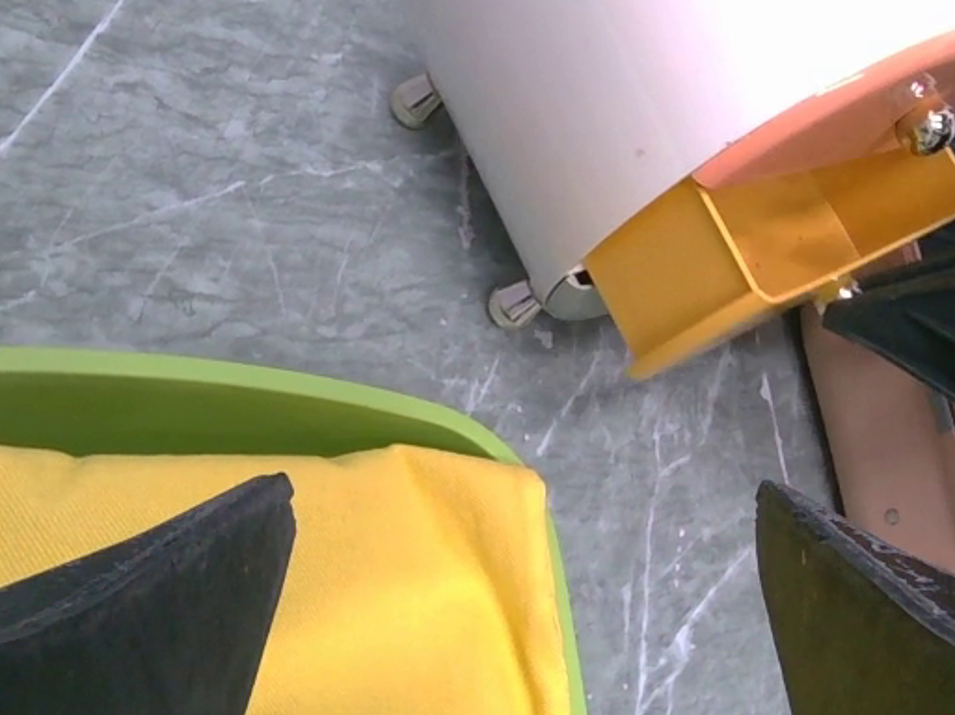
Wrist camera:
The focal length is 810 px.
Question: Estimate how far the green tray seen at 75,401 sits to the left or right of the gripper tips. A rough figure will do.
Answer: 14 centimeters left, roughly.

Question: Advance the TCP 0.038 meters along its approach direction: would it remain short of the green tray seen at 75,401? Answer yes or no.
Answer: yes

